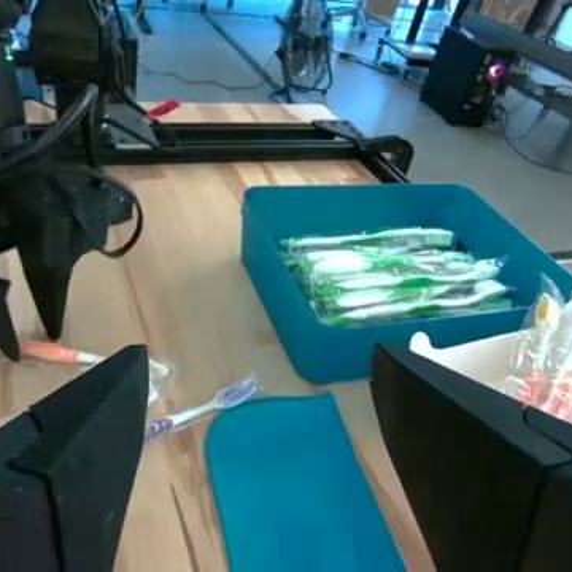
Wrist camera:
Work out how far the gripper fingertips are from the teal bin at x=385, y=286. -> Distance is 35.9 centimetres.
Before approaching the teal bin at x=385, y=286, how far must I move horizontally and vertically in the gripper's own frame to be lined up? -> You'd move 12.8 centimetres to the right and 10.5 centimetres down.
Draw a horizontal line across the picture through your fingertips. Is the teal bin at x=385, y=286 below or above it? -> The teal bin at x=385, y=286 appears above the fingertips in the picture.
